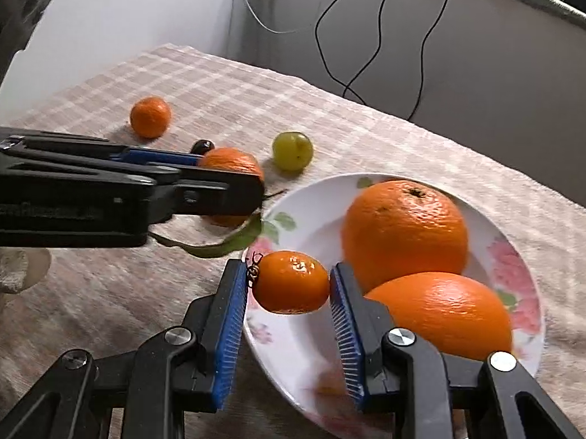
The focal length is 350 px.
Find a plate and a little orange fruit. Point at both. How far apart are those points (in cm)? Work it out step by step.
Plate: at (529, 335), depth ≈ 14.2 cm
Little orange fruit: at (291, 283), depth ≈ 11.2 cm
Difference in the image plane ≈ 14.3 cm
Depth difference = 14.2 − 11.2 = 3.0 cm
Distance = √(difference in the image plane² + depth difference²) = √(14.3² + 3.0²) = 14.6 cm
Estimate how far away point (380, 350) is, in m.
0.074
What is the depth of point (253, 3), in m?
0.671
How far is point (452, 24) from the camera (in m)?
0.495
